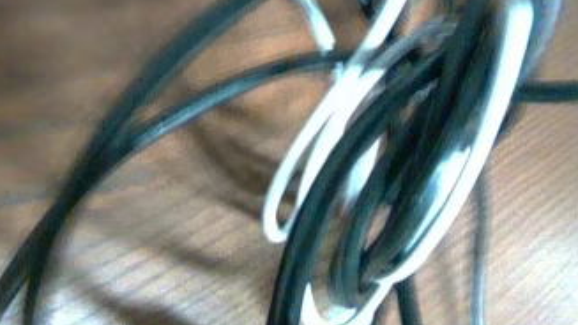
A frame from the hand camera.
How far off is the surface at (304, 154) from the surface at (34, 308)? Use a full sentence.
The actual distance between the surface at (34, 308) and the surface at (304, 154) is close to 0.097 meters.
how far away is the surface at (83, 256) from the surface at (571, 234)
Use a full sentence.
The actual distance between the surface at (571, 234) and the surface at (83, 256) is close to 0.229 meters.
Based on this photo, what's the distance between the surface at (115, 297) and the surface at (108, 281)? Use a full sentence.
distance from the surface at (115, 297) to the surface at (108, 281) is roughly 0.005 meters
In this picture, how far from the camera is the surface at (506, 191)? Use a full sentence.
The distance from the camera to the surface at (506, 191) is 0.255 meters.
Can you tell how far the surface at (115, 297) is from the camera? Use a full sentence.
The camera is separated from the surface at (115, 297) by 0.162 meters.
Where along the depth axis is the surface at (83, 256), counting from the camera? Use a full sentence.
Looking through the camera, the surface at (83, 256) is about 0.158 meters away.
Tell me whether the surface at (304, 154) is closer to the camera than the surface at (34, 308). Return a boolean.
False
